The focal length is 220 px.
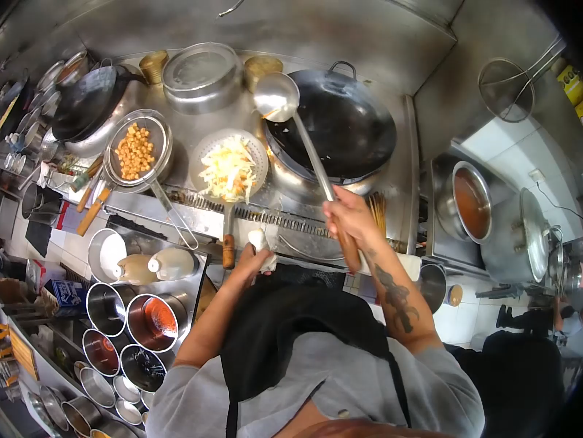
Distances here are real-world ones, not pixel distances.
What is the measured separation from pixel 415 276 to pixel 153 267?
836 mm

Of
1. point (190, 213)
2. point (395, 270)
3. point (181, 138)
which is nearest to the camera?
point (395, 270)

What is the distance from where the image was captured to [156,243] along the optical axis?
0.688 metres

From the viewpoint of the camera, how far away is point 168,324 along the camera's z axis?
1.916 ft

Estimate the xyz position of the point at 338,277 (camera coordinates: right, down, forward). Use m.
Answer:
(0.328, 0.394, 1.469)

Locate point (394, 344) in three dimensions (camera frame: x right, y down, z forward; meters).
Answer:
(0.155, 0.180, 0.265)

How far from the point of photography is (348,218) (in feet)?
1.219

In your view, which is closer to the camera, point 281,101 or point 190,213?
point 281,101

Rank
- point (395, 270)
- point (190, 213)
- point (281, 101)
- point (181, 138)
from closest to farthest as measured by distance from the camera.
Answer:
point (395, 270), point (281, 101), point (190, 213), point (181, 138)

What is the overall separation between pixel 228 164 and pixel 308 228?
35.4 cm

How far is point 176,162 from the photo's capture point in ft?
2.677

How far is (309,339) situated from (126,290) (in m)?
0.649

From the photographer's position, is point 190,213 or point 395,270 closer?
point 395,270

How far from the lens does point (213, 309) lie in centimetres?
44.6

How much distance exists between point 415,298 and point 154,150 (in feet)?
2.715

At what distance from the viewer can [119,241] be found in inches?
20.73

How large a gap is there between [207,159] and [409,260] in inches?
31.95

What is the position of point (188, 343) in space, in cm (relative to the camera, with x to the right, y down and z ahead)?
(-21.2, 26.3, 38.1)

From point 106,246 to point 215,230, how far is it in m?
0.385

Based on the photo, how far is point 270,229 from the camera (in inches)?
27.10

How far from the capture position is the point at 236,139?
0.717m

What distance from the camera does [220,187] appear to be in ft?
2.280
